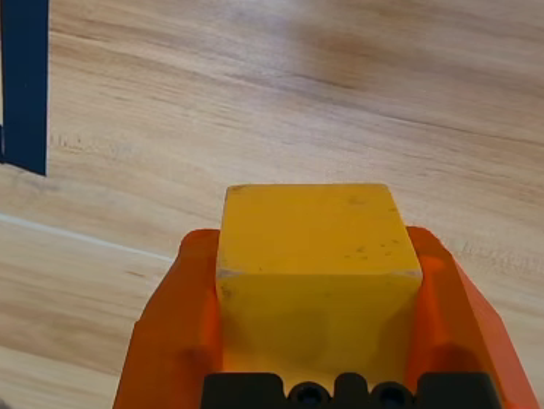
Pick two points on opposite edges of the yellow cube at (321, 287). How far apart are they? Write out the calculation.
Physical size ≈ 4.3 cm
Edges: (216, 287), (420, 287)
Size in pixels = 420 - 216 = 204 px
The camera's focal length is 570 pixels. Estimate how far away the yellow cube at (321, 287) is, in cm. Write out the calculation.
Distance = focal length × physical size / size in pixels = 570 × 4.3 / 204 = 12.0 cm
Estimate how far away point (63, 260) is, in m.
0.285
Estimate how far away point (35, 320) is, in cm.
30.8
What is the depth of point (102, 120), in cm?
24.3
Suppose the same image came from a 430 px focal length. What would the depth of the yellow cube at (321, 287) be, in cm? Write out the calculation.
Distance = focal length × physical size / size in pixels = 430 × 4.3 / 204 = 9.1 cm
